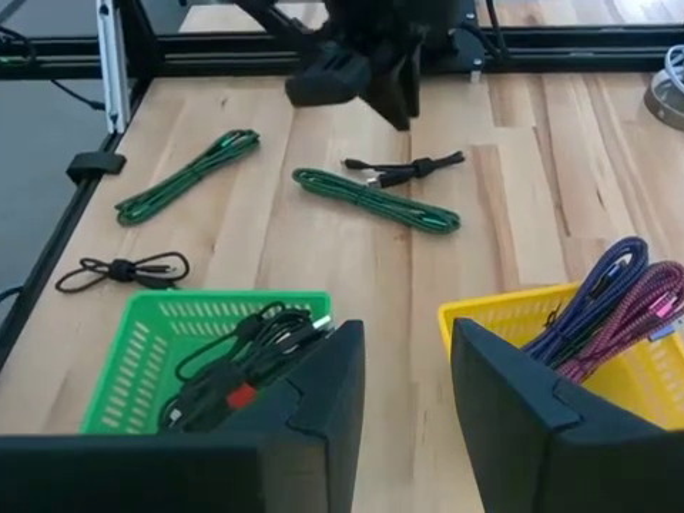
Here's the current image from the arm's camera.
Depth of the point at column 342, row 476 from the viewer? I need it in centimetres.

Its depth is about 7.1 cm.

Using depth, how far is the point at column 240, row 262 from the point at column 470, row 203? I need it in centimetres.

approx 22.7 cm

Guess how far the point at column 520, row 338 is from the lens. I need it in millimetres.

354 mm from the camera.

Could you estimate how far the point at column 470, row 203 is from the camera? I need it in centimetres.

About 44.5 cm from the camera.

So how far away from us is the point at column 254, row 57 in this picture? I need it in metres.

0.597 m from the camera.

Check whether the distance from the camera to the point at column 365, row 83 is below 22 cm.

no

